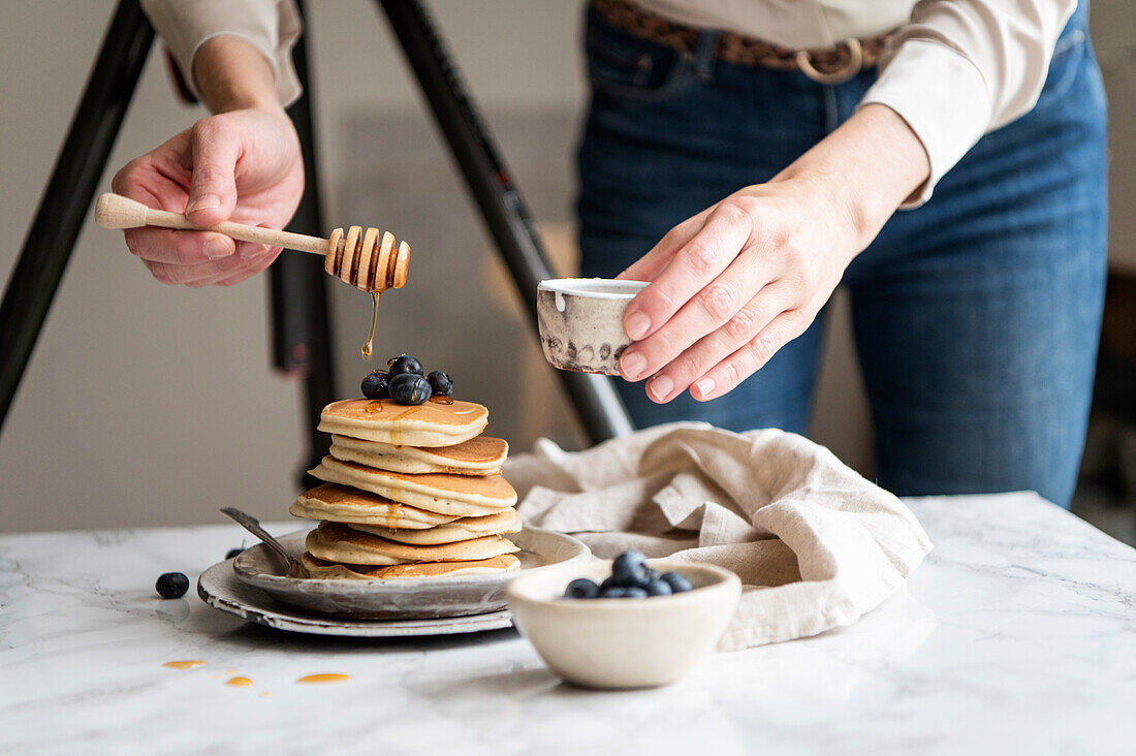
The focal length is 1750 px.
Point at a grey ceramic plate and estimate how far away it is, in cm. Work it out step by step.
Pixel: (400, 589)
Opposite edges: (240, 578), (591, 555)
Size in the image = √((591 − 240)² + (578 − 555)²) = 352 px
True size ≈ 17.0 cm
Depth = focal length × true size / size in the image = 1750 × 17.0 / 352 = 84.5 cm
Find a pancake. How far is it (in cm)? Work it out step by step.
Pixel: (407, 568)
Opposite edges: (305, 571), (518, 566)
Size in the image = √((518 − 305)² + (571 − 566)²) = 213 px
True size ≈ 10.8 cm
Depth = focal length × true size / size in the image = 1750 × 10.8 / 213 = 88.7 cm
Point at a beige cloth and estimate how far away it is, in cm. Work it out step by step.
Pixel: (733, 518)
Opposite edges: (508, 464), (917, 563)
Size in the image = √((917 − 508)² + (563 − 464)²) = 421 px
True size ≈ 23.7 cm
Depth = focal length × true size / size in the image = 1750 × 23.7 / 421 = 98.5 cm
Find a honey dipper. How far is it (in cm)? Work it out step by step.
Pixel: (338, 249)
Opposite edges: (94, 206), (406, 265)
Size in the image = √((406 − 94)² + (265 − 206)²) = 318 px
True size ≈ 16.6 cm
Depth = focal length × true size / size in the image = 1750 × 16.6 / 318 = 91.4 cm
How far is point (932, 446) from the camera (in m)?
1.32
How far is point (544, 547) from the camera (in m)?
0.95
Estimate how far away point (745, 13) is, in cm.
119.1
